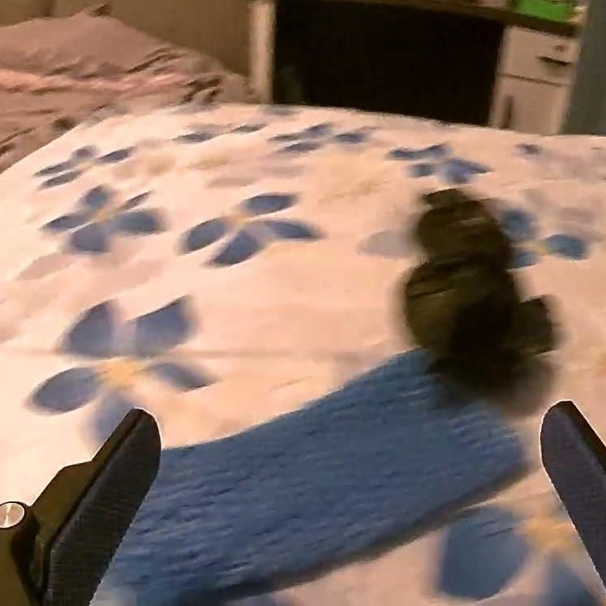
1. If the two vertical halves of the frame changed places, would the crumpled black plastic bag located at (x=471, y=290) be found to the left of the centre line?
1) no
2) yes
2
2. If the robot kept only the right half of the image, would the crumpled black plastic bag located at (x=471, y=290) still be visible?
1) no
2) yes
2
